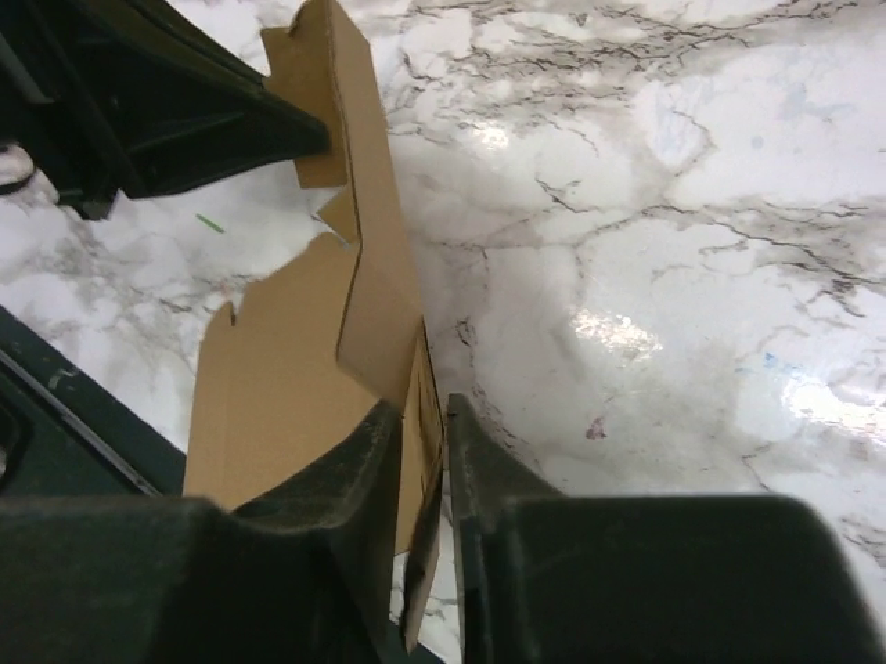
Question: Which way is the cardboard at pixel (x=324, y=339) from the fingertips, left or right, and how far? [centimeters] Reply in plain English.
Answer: My estimate is 5.3 centimetres to the left.

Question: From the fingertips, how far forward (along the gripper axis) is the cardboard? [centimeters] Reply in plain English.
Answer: 8.8 centimetres more.

